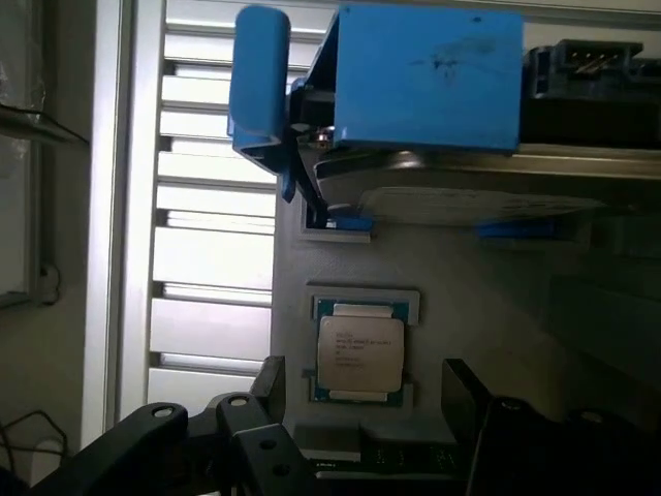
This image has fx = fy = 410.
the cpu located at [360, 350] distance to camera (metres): 0.201
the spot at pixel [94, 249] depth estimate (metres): 0.220
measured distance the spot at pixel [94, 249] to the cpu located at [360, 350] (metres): 0.153
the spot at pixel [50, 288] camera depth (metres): 1.038
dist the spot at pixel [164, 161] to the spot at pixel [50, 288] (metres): 1.043
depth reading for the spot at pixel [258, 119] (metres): 0.053
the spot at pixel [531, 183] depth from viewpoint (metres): 0.076
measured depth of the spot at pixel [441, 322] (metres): 0.213
